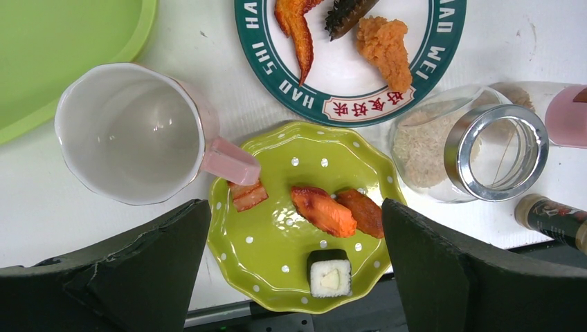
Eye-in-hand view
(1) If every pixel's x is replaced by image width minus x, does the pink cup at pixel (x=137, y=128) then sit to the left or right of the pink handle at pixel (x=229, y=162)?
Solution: right
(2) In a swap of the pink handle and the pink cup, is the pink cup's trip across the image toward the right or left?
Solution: right
